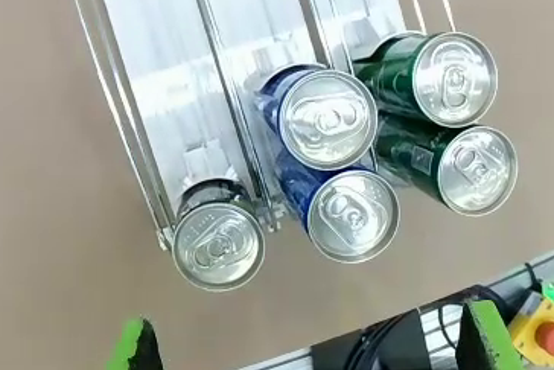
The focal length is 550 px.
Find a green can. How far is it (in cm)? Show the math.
Pixel: (466, 166)
Edge pixels: (440, 201), (449, 129)
Apparent size = sqrt((449 - 440)**2 + (201 - 129)**2) = 73 px
Actual size ~ 4.1 cm
Depth = focal length * actual size / apparent size = 550 * 4.1 / 73 = 30.9 cm
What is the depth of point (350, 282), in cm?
45.8
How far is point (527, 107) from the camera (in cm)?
44.6
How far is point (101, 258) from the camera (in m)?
0.424
